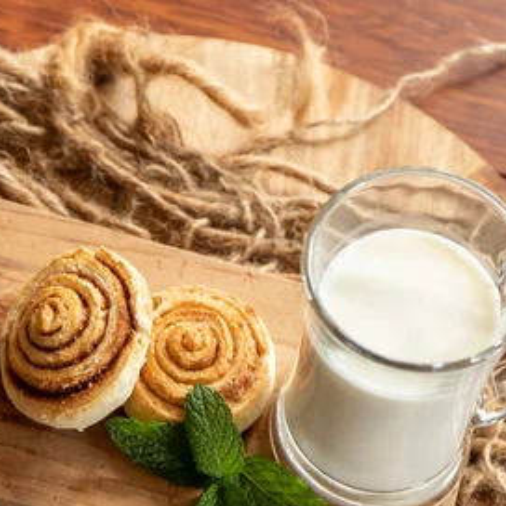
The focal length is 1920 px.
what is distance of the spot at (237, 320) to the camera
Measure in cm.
73.6
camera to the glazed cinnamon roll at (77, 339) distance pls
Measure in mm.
720
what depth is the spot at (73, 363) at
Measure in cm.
71.9
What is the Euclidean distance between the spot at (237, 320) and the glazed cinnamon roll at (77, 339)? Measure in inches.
2.5
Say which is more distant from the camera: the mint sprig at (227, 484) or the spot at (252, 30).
spot at (252, 30)
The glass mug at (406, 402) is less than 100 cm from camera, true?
yes
